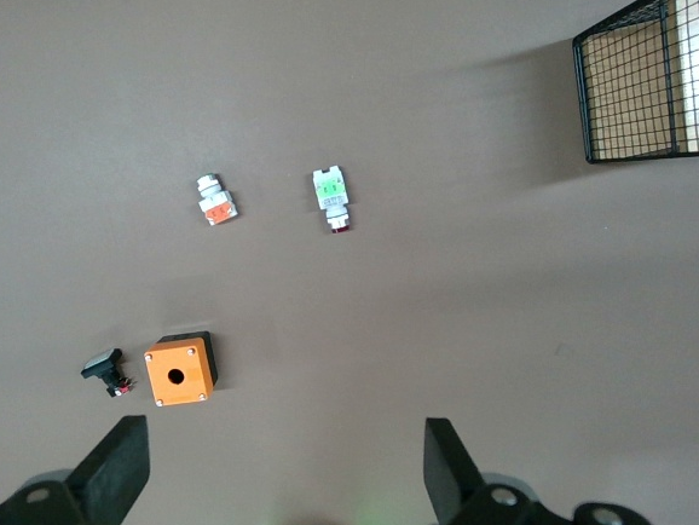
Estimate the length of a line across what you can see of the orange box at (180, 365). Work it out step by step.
Real size: about 9.0 cm
Opposite edges: (176, 336), (187, 402)
Apparent size = sqrt((187 - 176)^2 + (402 - 336)^2) = 67 px
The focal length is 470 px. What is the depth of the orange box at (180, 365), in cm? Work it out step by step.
Depth = focal length * real size / apparent size = 470 * 9.0 / 67 = 63.1 cm
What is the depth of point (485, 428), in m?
0.683
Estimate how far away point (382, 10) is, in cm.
58.1
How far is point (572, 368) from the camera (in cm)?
66.1
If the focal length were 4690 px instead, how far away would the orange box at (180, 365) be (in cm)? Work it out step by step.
Depth = focal length * real size / apparent size = 4690 * 9.0 / 67 = 630.0 cm
